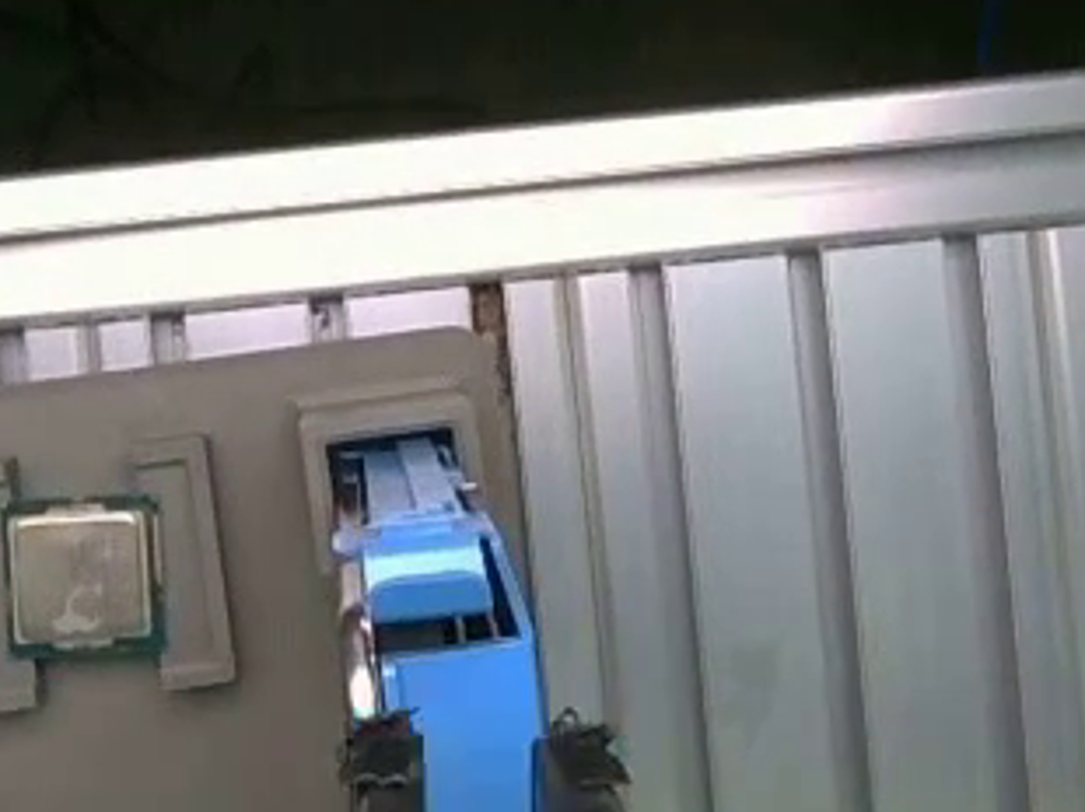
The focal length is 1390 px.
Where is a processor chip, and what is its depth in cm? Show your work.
Location: (85, 554)
Opposite edges: (81, 503), (87, 653)
Size in the image = sqrt((87 - 81)^2 + (653 - 503)^2) = 150 px
Real size ≈ 3.5 cm
Depth = focal length * real size / size in the image = 1390 * 3.5 / 150 = 32.4 cm
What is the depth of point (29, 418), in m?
0.333
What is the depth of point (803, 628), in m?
0.342
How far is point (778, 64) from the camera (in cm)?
116.6
